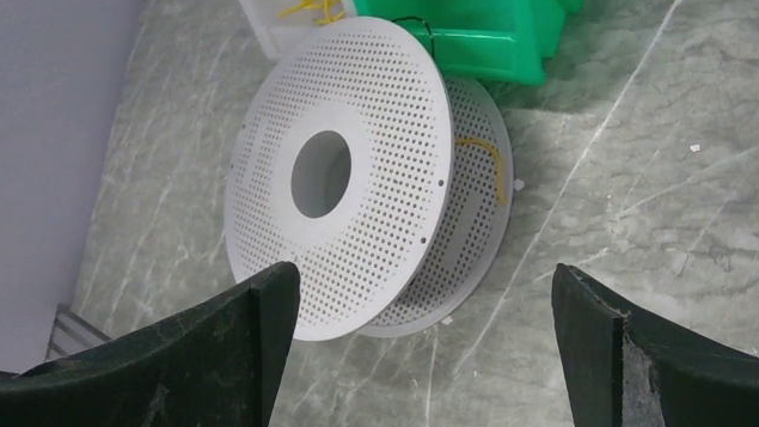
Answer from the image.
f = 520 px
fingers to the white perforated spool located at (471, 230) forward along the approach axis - 103 mm.
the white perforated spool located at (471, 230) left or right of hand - Right.
